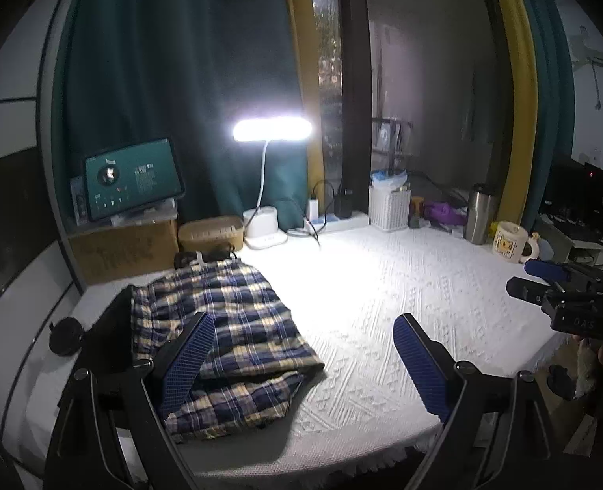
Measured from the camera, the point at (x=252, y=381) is 24 centimetres away.
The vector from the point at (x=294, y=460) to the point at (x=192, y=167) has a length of 57 centimetres.
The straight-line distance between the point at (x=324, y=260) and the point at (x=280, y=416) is 35 centimetres.
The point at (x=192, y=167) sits 51 centimetres from the camera.
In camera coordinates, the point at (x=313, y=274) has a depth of 48 centimetres.
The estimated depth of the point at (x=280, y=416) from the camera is 20 centimetres.
